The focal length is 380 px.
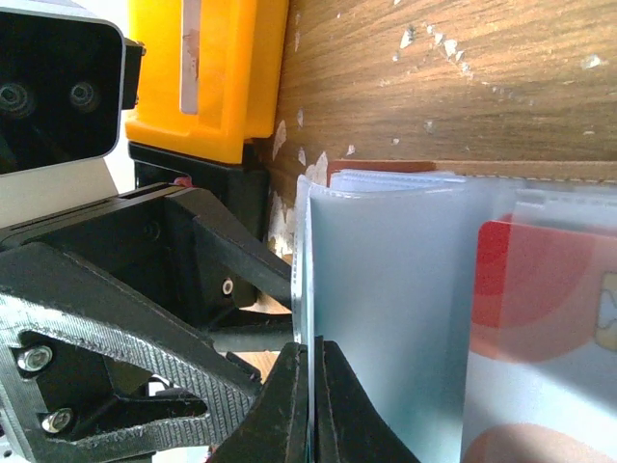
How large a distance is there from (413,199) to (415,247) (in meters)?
0.012

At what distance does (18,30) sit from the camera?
92 mm

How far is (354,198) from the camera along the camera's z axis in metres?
0.099

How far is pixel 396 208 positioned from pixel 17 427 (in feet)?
0.394

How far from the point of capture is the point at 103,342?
0.088m

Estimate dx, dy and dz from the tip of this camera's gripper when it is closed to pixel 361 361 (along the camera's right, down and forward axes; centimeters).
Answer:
(1.3, 0.2, 0.6)

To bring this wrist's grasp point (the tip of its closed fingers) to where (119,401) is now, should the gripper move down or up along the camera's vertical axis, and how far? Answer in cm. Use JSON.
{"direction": "down", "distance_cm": 1.8}

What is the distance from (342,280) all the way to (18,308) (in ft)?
0.258

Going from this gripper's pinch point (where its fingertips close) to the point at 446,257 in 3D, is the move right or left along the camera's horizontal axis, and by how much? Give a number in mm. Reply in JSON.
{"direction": "right", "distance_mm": 31}

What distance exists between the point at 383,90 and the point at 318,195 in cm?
4.7

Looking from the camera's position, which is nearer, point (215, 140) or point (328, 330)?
point (328, 330)

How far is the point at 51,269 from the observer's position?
0.309ft

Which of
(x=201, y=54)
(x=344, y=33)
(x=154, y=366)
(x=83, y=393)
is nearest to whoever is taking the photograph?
(x=154, y=366)

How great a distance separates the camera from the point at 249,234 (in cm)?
13.4

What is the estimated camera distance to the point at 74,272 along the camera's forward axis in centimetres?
9.5

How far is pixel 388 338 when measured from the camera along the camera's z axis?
9.8 cm

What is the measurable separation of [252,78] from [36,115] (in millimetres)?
107

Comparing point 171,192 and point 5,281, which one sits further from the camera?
point 171,192

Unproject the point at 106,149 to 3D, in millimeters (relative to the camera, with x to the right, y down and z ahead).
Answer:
(-69, -29, 127)

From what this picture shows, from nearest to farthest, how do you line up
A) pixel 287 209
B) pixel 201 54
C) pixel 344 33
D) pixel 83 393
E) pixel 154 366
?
1. pixel 154 366
2. pixel 83 393
3. pixel 344 33
4. pixel 201 54
5. pixel 287 209

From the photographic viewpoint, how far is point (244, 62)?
17.3 centimetres

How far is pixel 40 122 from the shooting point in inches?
4.19

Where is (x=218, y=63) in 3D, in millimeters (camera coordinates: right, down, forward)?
(-43, -79, 175)

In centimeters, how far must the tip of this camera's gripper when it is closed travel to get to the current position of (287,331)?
3.4

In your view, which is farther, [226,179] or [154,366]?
[226,179]

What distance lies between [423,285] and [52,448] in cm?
11.1

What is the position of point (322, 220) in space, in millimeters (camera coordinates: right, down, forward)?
(3, -3, 103)
